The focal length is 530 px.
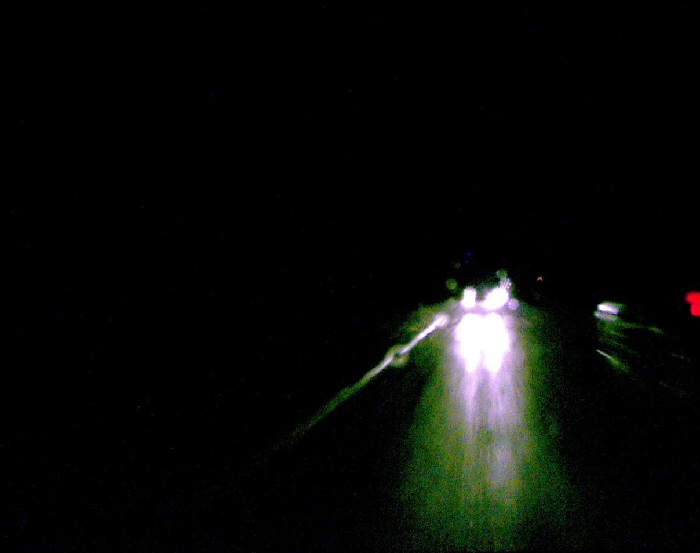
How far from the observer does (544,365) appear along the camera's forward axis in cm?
997

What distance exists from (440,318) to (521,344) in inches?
398

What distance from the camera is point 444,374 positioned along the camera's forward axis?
9.87 metres

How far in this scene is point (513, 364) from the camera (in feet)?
34.3

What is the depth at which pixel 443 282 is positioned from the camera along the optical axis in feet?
249

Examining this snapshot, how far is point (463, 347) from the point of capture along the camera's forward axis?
13.7 m

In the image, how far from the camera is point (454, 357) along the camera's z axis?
1218 centimetres

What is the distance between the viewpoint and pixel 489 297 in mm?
30716

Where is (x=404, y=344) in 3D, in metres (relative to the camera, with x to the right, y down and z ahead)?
(1.38, 1.75, 13.66)

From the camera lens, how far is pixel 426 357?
12.3m

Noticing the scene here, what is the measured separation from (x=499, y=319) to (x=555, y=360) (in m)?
14.8

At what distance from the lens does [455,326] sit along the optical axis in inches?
830

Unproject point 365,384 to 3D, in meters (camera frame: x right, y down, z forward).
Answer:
(0.27, 1.81, 9.12)

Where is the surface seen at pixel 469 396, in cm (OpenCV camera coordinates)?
(174, 179, 767)
